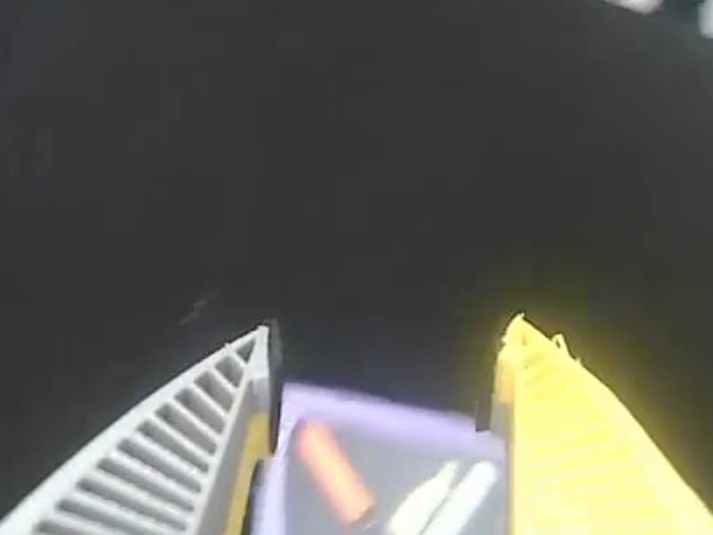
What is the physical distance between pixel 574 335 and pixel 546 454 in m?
0.306

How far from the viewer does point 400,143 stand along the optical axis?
1.362 feet

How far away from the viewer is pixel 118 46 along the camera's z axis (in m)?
0.389

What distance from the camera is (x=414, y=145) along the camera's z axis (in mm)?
416

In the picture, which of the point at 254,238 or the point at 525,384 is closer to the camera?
the point at 525,384

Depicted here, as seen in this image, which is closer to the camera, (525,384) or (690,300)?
(525,384)

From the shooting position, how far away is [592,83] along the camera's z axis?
1.463 feet

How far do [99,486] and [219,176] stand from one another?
1.001ft

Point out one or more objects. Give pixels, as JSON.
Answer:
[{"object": "pouch", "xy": [372, 423]}]

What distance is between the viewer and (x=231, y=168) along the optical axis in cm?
39.4

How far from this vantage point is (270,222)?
389mm

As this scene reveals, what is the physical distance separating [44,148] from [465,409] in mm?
228

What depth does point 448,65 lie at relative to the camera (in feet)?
1.408

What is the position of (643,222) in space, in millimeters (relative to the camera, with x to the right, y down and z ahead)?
(157, -24, 427)

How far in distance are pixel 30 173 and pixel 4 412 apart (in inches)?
4.18

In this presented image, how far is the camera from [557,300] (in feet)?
1.316

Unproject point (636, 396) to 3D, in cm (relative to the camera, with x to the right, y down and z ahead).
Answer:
(13.8, 6.4, 39.1)
